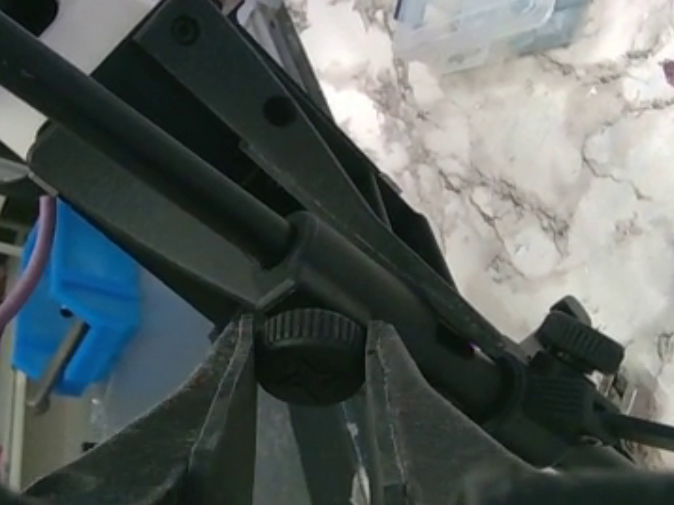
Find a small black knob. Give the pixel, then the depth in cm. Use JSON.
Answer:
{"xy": [309, 342], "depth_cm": 13.2}

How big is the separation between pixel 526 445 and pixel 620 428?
2.2cm

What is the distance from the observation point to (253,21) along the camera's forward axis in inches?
34.04

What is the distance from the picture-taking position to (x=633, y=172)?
14.23 inches

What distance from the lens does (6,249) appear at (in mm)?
2647

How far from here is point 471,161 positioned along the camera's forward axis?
47.0 centimetres

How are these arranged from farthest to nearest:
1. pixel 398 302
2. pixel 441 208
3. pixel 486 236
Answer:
1. pixel 441 208
2. pixel 486 236
3. pixel 398 302

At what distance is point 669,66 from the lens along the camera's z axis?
1.178 ft

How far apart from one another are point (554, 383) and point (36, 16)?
16.4 cm

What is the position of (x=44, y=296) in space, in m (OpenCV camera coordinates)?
(-0.400, 0.060, 1.016)

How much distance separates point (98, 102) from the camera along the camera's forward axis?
0.418ft

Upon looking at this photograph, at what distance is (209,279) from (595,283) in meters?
0.240

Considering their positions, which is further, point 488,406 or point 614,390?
point 614,390

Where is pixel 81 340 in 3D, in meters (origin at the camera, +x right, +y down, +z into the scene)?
(-0.334, 0.114, 0.973)

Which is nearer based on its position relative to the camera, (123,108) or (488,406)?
(123,108)

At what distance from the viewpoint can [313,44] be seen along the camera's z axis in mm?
713

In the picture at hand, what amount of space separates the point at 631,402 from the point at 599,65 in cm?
18.5

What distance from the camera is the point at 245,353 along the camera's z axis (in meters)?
0.125
